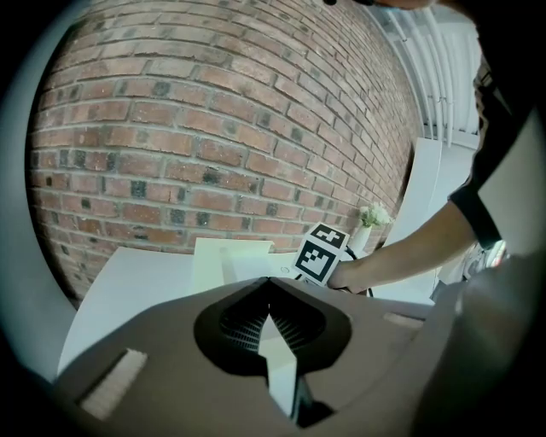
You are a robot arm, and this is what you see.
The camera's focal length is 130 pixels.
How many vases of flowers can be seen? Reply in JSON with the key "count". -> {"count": 1}
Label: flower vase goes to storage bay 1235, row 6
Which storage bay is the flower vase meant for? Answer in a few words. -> Storage bay 1235
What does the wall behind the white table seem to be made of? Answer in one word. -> Brick
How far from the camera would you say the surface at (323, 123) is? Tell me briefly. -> 36 centimeters from the camera.
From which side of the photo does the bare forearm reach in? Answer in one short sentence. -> The forearm reaches in from the right side.
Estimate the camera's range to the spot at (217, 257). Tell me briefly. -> I'd say 31 centimeters.
